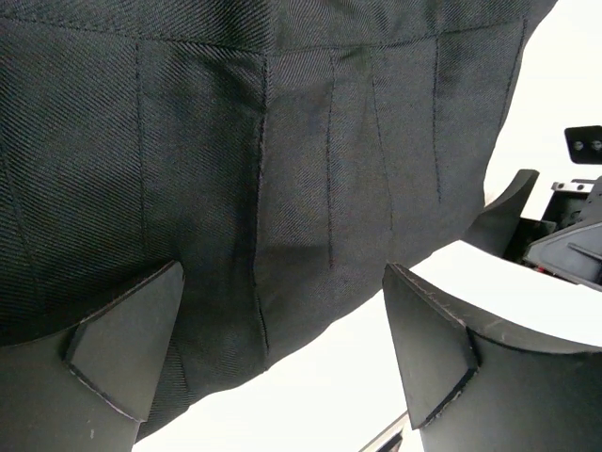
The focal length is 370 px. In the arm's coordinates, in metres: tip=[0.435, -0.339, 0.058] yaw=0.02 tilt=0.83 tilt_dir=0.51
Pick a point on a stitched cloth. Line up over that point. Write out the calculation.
Stitched cloth: pixel (282, 140)
Where the gripper would land: (259, 256)
Offset right in the image ≈ 0.015 m
Offset up in the image ≈ 0.047 m
Image right, in the arm's axes = (cos(yaw), sin(yaw)) = (cos(0.02), sin(0.02)) = (1.000, 0.020)
Image up, in the arm's axes = (-sin(yaw), cos(yaw)) = (-0.020, 1.000)
Move = offset right × image right + offset up × image up = 0.015 × (1.000, 0.020) + 0.047 × (-0.020, 1.000) = (0.014, 0.047) m
Target = tip + move = (0.435, -0.339) + (0.014, 0.047) = (0.449, -0.292) m
Distance to move = √(0.014² + 0.047²) = 0.049 m
Lined up before the move (within 0.02 m)? 0.049 ≥ 0.02, so no
